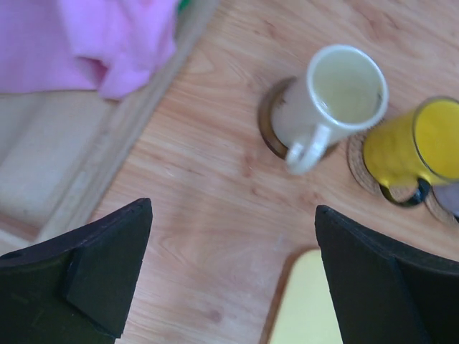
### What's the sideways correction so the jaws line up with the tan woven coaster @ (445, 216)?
0.280 m right.

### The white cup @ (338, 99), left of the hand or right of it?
Right.

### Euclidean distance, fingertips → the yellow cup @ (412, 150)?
Roughly 0.220 m.

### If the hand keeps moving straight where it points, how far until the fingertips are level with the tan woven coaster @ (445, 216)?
Roughly 0.118 m.

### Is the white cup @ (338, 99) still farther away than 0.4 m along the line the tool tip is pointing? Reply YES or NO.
NO.

